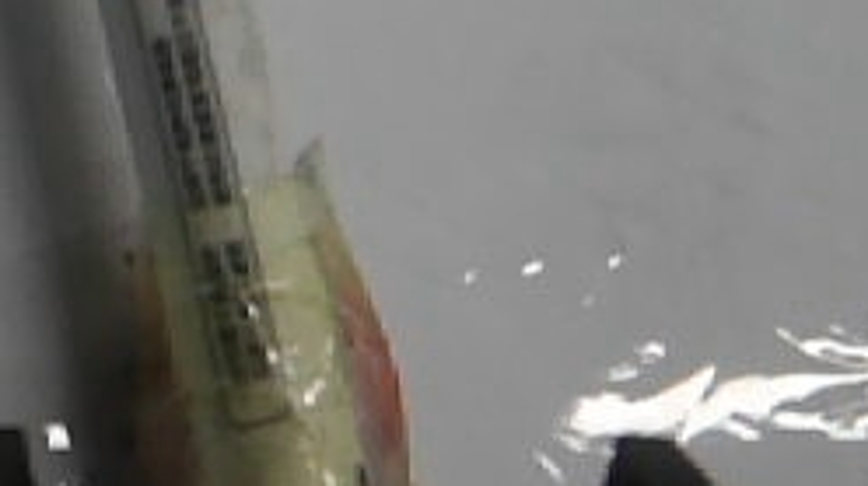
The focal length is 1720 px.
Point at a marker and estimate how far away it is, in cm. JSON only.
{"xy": [267, 368], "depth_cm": 16.7}
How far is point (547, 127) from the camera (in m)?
0.21
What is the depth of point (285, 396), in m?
0.17
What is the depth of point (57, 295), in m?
0.18
